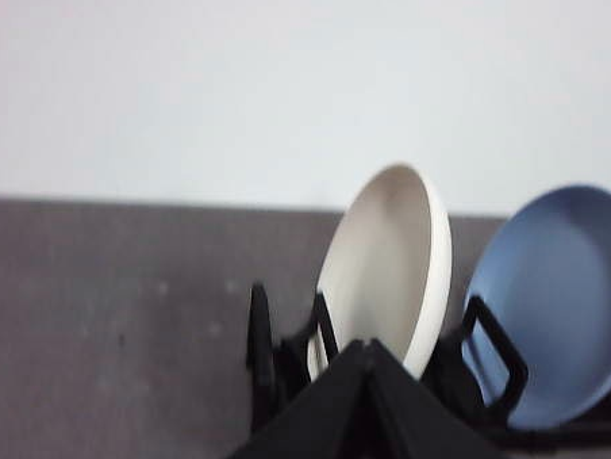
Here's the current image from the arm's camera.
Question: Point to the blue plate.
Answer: 568,305

